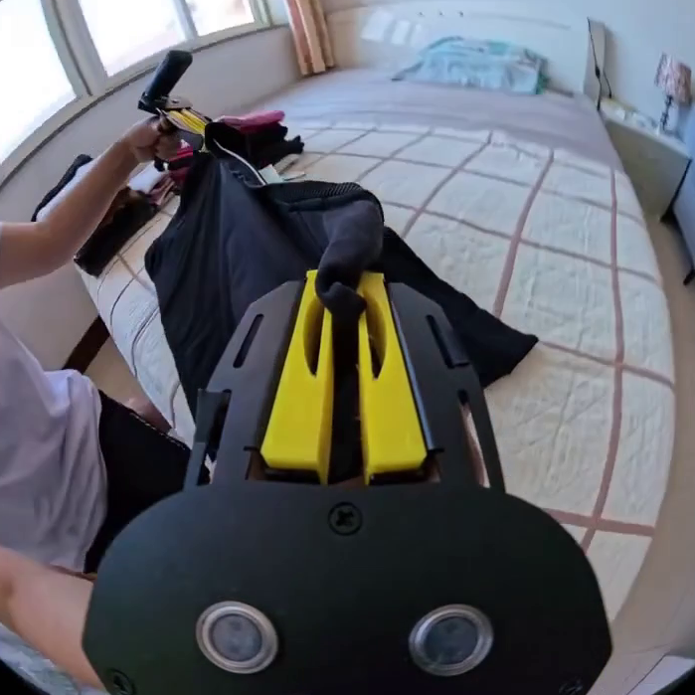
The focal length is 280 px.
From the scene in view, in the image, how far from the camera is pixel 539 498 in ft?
0.723

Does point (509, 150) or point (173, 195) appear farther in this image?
point (173, 195)

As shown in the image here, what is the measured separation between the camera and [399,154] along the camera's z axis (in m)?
0.615

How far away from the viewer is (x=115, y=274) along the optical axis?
2.024 feet

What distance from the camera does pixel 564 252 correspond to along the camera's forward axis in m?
0.364

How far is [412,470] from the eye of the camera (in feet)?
0.211

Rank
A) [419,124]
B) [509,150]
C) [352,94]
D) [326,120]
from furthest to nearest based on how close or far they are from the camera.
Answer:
[352,94] → [326,120] → [419,124] → [509,150]

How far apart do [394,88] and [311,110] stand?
488 mm

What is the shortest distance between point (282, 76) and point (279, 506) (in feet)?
8.292

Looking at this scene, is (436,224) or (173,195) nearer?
(436,224)

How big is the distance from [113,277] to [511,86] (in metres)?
1.926

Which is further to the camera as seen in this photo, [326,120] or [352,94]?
[352,94]

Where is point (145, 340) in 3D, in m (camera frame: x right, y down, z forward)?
(-0.401, -0.003, 0.470)

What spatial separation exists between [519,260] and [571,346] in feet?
0.533

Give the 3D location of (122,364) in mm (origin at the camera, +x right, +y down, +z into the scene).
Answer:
(-1284, 136, 1297)

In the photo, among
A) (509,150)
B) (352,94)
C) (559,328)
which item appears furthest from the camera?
(352,94)

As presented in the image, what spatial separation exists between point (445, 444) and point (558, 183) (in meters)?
0.717

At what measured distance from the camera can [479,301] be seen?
356 mm

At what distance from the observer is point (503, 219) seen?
427mm

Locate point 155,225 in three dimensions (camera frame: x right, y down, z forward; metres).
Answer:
(-0.607, -0.362, 0.692)

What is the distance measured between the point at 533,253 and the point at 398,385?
0.448m

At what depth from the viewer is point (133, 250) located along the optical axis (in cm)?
64.9

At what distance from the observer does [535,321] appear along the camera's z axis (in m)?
0.321
